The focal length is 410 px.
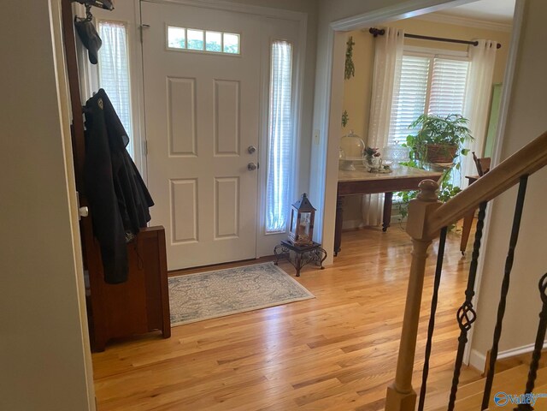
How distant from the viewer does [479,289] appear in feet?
7.32

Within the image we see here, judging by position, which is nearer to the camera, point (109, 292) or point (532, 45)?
point (532, 45)

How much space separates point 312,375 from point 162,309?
0.98 metres

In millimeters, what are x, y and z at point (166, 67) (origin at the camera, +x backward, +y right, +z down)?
(-3176, -822, -1058)

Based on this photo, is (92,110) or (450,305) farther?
(450,305)

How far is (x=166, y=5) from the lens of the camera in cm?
308

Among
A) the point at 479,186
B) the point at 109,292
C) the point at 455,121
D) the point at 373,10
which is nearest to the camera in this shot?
the point at 479,186

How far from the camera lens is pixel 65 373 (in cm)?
132

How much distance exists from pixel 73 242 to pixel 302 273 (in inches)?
101

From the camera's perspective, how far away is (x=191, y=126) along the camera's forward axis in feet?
11.0

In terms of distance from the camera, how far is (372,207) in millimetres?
5137

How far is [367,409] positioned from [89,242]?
65.9 inches

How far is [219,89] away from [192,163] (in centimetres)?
64

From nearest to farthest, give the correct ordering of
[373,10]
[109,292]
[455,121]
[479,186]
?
1. [479,186]
2. [109,292]
3. [373,10]
4. [455,121]

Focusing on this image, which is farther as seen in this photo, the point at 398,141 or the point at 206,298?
the point at 398,141

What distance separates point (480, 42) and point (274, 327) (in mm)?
4547

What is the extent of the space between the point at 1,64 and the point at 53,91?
132mm

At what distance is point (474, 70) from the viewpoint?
5.28m

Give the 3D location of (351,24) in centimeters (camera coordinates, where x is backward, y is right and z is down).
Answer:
(-318, 60, -139)

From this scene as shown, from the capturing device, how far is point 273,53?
3523 mm

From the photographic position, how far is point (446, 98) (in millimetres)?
5297

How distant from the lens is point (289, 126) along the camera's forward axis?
374 cm

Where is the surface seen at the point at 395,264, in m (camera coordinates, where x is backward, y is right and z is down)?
(-3.95, 1.16, 0.56)
